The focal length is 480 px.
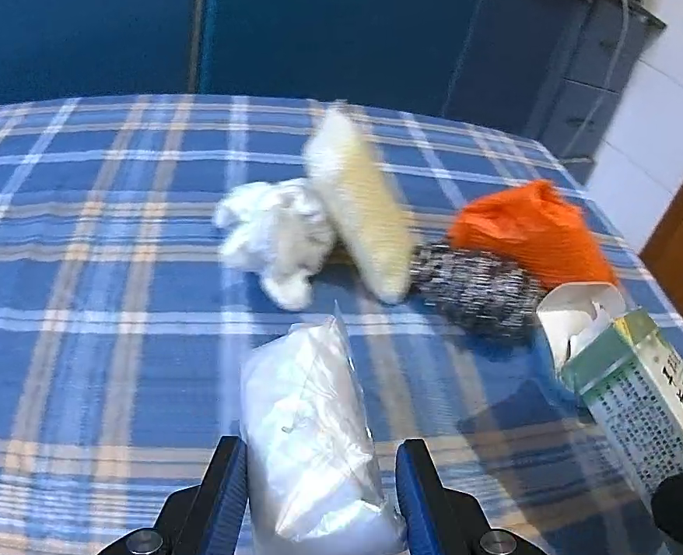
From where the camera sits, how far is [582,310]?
143 millimetres

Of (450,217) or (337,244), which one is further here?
(450,217)

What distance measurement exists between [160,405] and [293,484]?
3.61 inches

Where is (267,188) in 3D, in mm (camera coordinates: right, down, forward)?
(-36, -44, 233)

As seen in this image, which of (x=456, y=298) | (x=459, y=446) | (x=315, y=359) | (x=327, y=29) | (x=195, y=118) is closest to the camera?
(x=315, y=359)

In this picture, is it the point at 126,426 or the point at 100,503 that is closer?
the point at 100,503

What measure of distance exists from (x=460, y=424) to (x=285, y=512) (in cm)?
11.2

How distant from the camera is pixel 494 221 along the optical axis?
0.226 m

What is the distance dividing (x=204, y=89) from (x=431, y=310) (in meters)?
0.476

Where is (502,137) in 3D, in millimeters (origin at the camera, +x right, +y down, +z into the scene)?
(160, -143, 450)

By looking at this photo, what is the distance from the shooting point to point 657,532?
6.38 inches

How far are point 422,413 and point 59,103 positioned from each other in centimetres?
38.2

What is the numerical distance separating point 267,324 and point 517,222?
0.409ft

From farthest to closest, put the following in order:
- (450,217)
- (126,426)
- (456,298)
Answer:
1. (450,217)
2. (456,298)
3. (126,426)

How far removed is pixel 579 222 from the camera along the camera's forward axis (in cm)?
20.8

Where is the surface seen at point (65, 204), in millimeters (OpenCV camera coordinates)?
(-163, -47, 250)

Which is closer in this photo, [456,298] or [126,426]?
[126,426]

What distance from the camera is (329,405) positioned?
0.116 meters

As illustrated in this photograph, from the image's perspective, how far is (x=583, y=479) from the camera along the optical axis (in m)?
0.180

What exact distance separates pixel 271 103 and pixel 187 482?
329mm

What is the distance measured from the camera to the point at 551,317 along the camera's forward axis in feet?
0.476

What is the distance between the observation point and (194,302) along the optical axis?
0.700 feet

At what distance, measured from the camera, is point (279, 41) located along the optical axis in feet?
1.907
